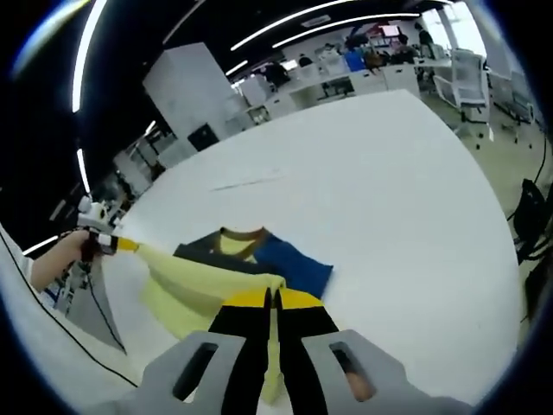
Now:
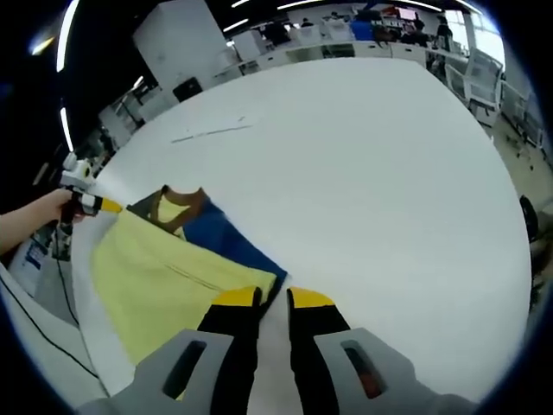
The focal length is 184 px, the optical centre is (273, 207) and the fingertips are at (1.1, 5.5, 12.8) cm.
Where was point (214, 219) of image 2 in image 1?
[281, 247]
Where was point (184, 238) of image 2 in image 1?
[256, 262]
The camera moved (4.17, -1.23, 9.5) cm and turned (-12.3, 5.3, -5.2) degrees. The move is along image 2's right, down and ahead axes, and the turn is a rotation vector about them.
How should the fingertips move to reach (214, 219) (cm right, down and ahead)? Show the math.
Match in image 1: (281, 247)
Lens distortion: small
With the camera's turn undone = (281, 247) rotated by (12.3, -5.3, 5.2) degrees = (262, 207)
Parallax in x = 262 - 214 = 48 px
Pixels from centre = 262 - 273 = -11 px
Depth = (focal length * move right - pixels from centre * move ahead) / parallax = (184 * 4.17 - (-11) * 9.5) / 48 = (767.28 - (-104.5)) / 48 = 871.78 / 48 = 18.2 cm
Right of the camera ~ -6.1 cm
Down from the camera ~ 1.1 cm
Offset = (right, down, depth) - fingertips = (-6.1, 1.1, 18.2) - (1.1, 5.5, 12.8) = (-7.2, -4.4, 5.4) cm
Between the fingers? no
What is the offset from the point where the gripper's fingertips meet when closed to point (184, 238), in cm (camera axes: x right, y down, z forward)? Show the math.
Match in image 1: (256, 262)
Lens distortion: too large to triangulate
Depth ~ 18.1 cm
Right of the camera ~ -9.7 cm
Down from the camera ~ 3.3 cm
Offset = (right, down, depth) - fingertips = (-9.7, 3.3, 18.1) - (1.1, 5.5, 12.8) = (-10.8, -2.2, 5.3) cm
Between the fingers? no
